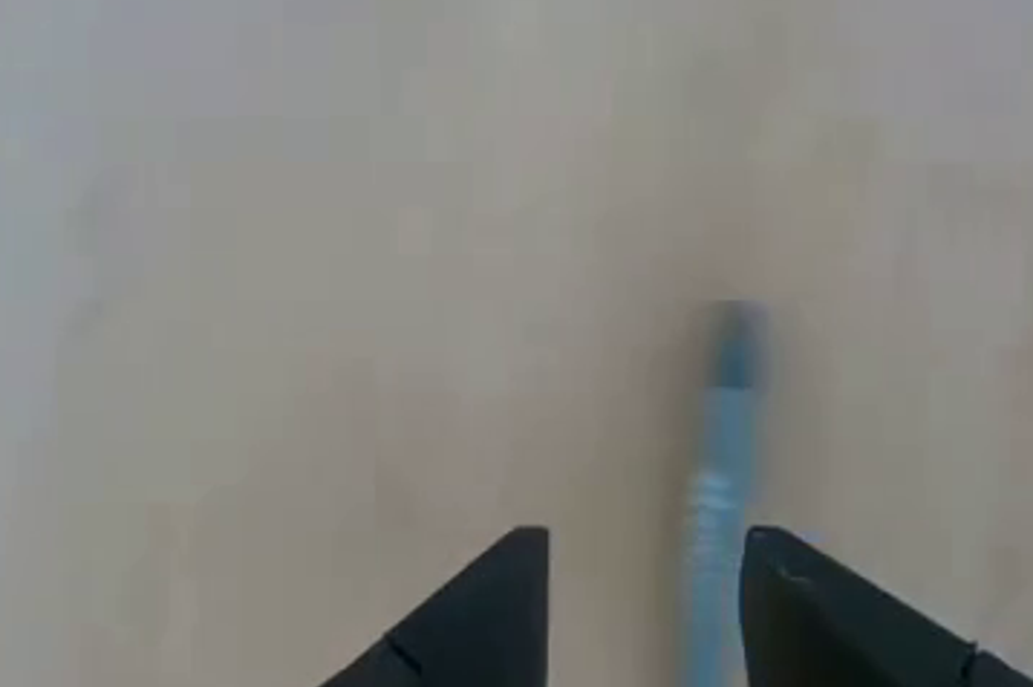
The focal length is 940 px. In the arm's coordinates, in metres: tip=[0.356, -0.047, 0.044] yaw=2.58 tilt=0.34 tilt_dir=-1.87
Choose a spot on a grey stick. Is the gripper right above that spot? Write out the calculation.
Grey stick: at (711, 564)
Spot straight below the gripper: (656, 518)
Offset right in the picture ~ 0.010 m
Offset up in the picture ~ -0.008 m
Picture right, in the arm's axes = (cos(yaw), sin(yaw)) = (cos(2.58), sin(2.58)) = (-0.846, 0.533)
Picture up, in the arm's axes = (-sin(yaw), cos(yaw)) = (-0.533, -0.846)
Move = offset right * picture right + offset up * picture up = 0.010 * (-0.846, 0.533) + (-0.008) * (-0.533, -0.846) = (-0.004, 0.012) m
Target = tip + move = (0.356, -0.047) + (-0.004, 0.012) = (0.352, -0.035) m
Distance to move = sqrt((-0.004)**2 + 0.012**2) = 0.013 m
Lined up (within 0.02 m)? 0.013 < 0.02, so yes
